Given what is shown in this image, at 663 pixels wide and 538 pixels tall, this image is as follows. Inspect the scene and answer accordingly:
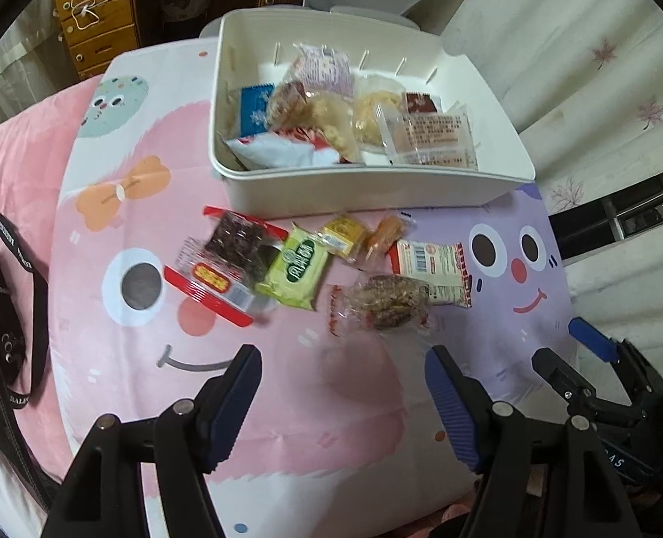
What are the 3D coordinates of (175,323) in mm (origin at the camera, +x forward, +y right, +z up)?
(214, -130, -44)

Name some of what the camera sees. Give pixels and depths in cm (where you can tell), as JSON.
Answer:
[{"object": "Lipo packet", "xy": [436, 263], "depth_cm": 26.9}, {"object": "wooden dresser", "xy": [101, 19]}, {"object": "white box", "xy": [370, 189], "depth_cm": 22.6}, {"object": "red-edged dark packet", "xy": [229, 263], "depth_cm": 21.3}, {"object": "green packet", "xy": [299, 268], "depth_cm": 23.4}, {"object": "clear-wrapped brown cake", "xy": [386, 306]}]

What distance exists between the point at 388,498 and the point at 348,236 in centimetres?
25.4

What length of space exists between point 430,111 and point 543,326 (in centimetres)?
32.1

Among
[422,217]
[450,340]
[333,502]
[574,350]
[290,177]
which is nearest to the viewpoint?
[290,177]

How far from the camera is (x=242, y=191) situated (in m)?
0.189

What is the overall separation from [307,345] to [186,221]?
15.5cm

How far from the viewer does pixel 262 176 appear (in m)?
0.170

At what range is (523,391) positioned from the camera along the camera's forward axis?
27.9cm

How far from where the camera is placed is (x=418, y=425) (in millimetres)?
239

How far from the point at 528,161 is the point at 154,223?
39.2 cm

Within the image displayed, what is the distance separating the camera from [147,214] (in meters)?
0.229

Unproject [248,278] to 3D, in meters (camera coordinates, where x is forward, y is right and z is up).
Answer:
(0.216, -0.063, -0.007)

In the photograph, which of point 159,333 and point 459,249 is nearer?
point 159,333

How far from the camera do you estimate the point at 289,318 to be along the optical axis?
23.8 centimetres

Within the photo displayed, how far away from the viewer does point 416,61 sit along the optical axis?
13.26 inches

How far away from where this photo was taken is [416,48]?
310 millimetres

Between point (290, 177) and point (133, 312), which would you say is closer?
point (290, 177)
